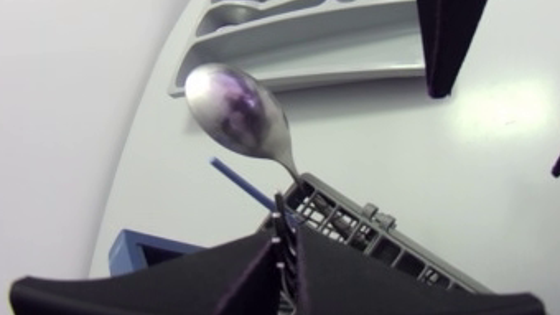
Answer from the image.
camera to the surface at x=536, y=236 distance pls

219 mm

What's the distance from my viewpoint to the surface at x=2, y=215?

471 mm

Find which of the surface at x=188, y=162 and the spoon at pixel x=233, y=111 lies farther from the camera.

the surface at x=188, y=162

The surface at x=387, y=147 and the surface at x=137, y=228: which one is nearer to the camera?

the surface at x=387, y=147

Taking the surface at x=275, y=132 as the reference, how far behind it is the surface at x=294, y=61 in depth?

254 mm

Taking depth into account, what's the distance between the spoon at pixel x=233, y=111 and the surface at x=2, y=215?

526 mm

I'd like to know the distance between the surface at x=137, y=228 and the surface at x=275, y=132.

409 mm

